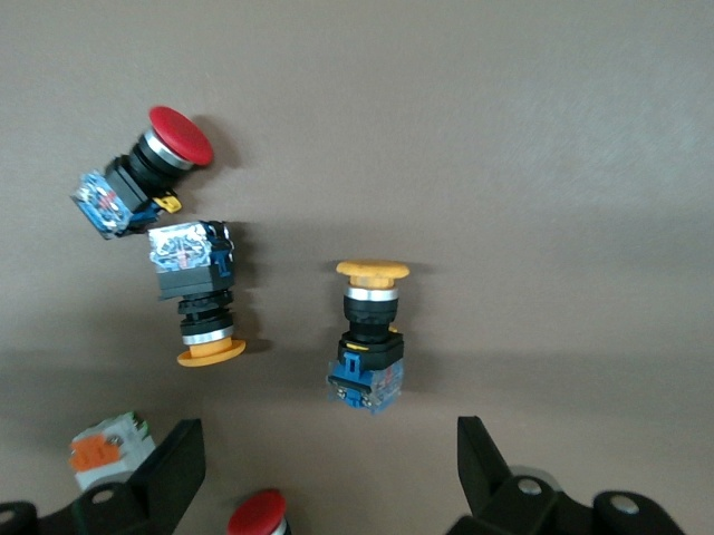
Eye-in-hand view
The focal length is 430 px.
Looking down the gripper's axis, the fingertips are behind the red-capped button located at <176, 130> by 7.6 cm.
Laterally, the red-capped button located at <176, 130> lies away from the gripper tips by 8.4 cm to the left.
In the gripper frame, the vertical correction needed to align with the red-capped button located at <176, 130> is 12.4 cm up.
